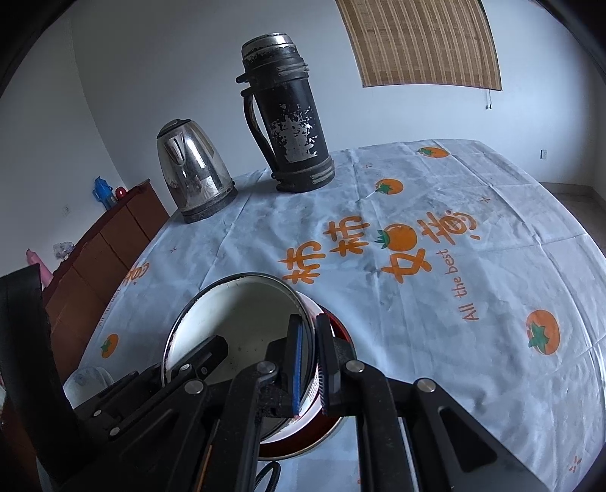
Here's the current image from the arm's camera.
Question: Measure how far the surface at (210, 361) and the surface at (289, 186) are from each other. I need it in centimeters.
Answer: 39

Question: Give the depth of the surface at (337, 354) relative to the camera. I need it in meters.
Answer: 0.09

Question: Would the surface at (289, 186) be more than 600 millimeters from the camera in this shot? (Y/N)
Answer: N

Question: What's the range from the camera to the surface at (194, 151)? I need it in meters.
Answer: 0.44

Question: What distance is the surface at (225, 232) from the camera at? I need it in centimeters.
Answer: 42

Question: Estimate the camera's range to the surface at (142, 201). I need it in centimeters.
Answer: 184

